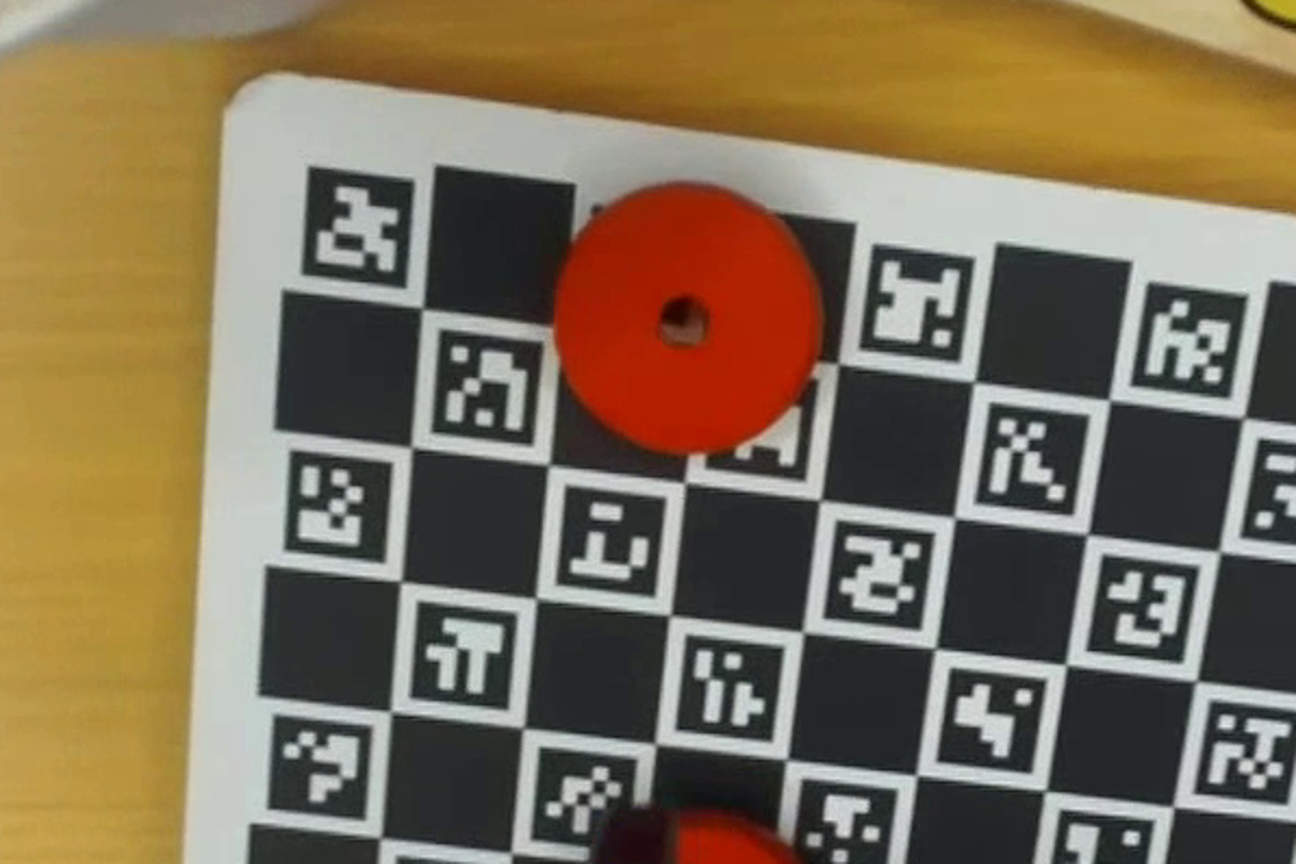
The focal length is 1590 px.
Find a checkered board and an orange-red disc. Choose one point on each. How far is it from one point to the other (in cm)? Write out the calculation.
Checkered board: pixel (1142, 639), depth ≈ 24.0 cm
Orange-red disc: pixel (689, 291), depth ≈ 22.0 cm
Offset in the image plane ≈ 8.2 cm
Depth offset = 24.0 - 22.0 = 2.0 cm
Total distance = √(offset in the image plane² + depth offset²) = √(8.2² + 2.0²) = 8.4 cm
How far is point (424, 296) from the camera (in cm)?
22.9
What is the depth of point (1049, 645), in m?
0.240
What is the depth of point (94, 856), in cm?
26.0
